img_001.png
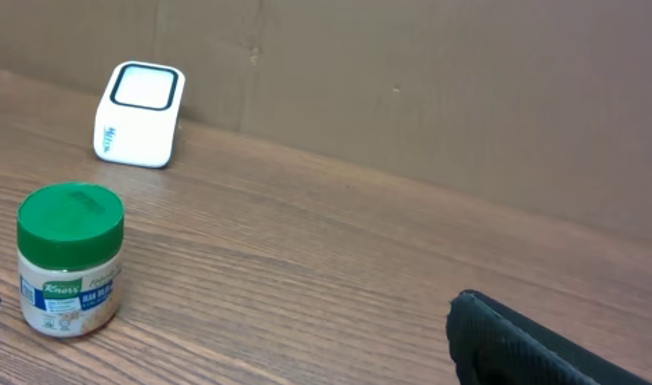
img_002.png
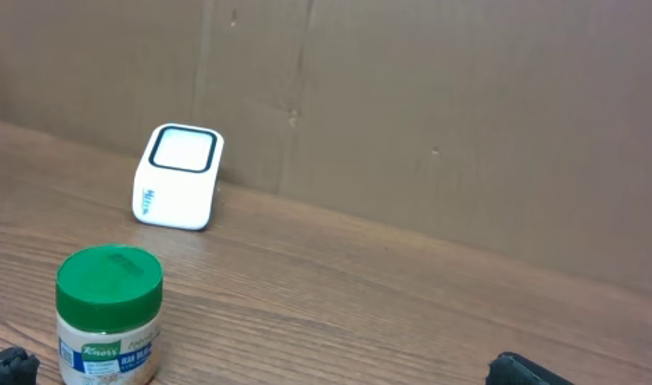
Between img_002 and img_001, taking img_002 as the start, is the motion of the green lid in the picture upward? yes
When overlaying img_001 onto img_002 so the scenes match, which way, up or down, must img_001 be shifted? down
